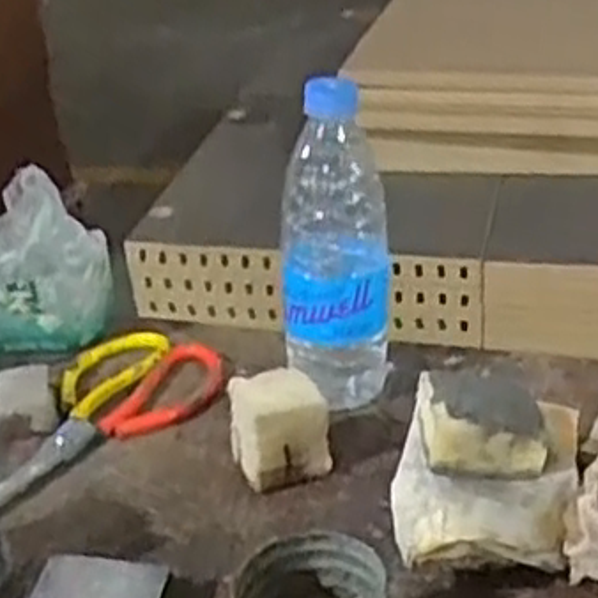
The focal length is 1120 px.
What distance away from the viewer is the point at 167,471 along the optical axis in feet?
2.252

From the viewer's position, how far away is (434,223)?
1.720 meters

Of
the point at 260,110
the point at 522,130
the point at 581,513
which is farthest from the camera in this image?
the point at 260,110

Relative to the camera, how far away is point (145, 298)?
1555 millimetres

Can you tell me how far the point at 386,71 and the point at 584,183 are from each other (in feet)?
1.069

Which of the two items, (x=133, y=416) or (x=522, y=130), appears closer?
(x=133, y=416)

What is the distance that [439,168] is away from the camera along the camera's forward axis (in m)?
1.601

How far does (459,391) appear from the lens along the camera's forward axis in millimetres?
559

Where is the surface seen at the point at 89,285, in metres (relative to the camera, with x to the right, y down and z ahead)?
(-0.145, -0.009, 0.787)

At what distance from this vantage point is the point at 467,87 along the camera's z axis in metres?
1.523

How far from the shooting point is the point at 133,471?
68.7cm

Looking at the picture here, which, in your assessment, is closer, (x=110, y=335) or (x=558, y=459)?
(x=558, y=459)

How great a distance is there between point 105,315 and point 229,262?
694 millimetres

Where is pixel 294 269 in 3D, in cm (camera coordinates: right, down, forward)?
(-0.3, -1.7, 67.9)

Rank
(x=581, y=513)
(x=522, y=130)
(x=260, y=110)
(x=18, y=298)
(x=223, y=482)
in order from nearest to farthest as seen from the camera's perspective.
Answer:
(x=581, y=513) < (x=223, y=482) < (x=18, y=298) < (x=522, y=130) < (x=260, y=110)

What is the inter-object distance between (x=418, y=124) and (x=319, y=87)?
0.918 meters

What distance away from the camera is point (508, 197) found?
1.635m

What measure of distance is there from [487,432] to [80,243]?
14.60 inches

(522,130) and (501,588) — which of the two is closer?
(501,588)

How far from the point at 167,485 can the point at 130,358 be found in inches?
5.80

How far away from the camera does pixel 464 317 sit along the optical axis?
1459mm

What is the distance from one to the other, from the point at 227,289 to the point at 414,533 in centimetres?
97.9

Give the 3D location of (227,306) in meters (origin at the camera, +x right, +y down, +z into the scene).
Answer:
(-0.097, 0.011, 1.527)
